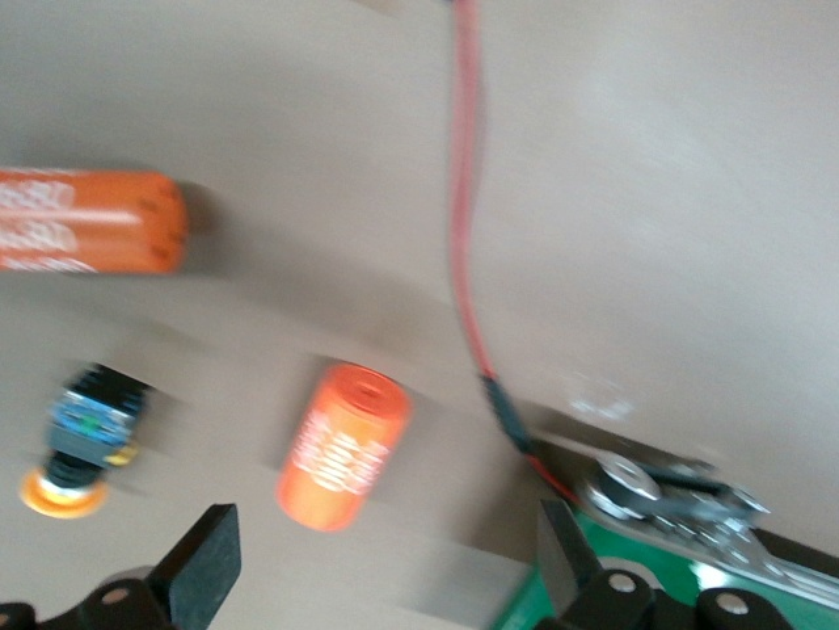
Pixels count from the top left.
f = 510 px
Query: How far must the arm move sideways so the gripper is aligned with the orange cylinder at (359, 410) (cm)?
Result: left: 2.1 centimetres
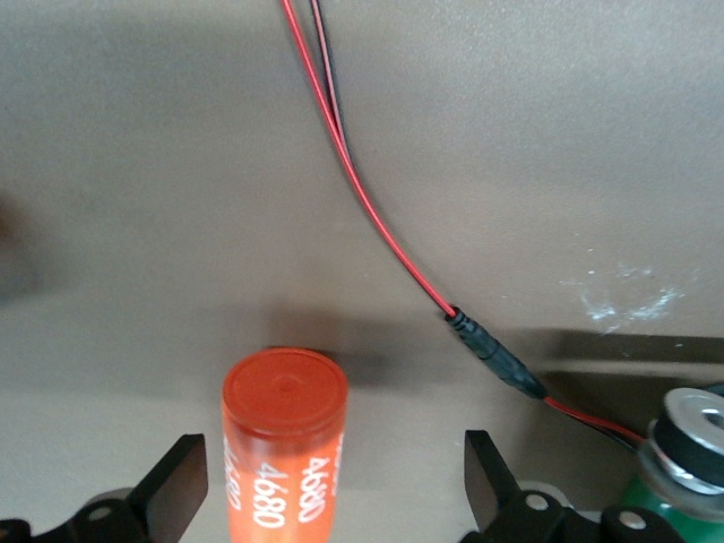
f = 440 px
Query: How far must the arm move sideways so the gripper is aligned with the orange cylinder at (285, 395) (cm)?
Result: left: 1.9 centimetres
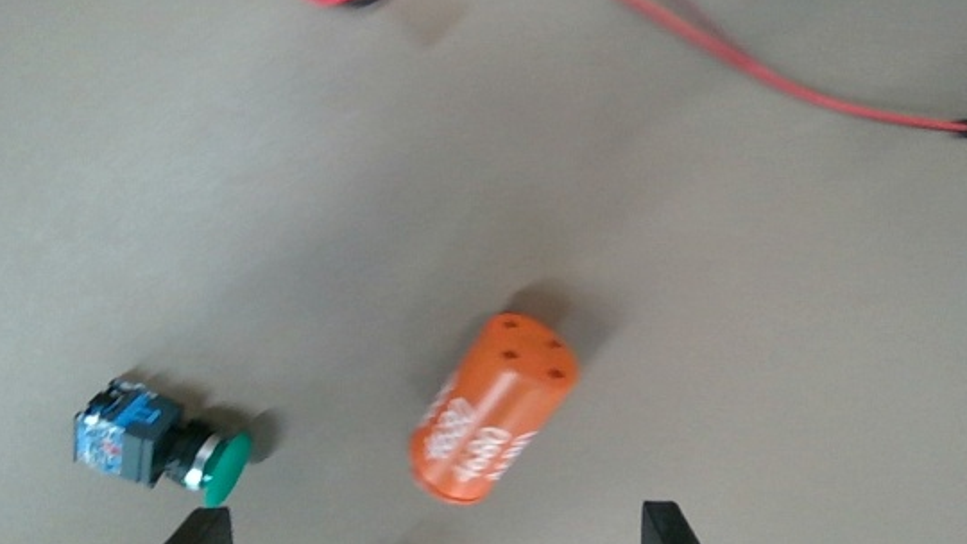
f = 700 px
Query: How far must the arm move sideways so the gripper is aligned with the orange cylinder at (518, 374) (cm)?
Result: right: 2.3 centimetres
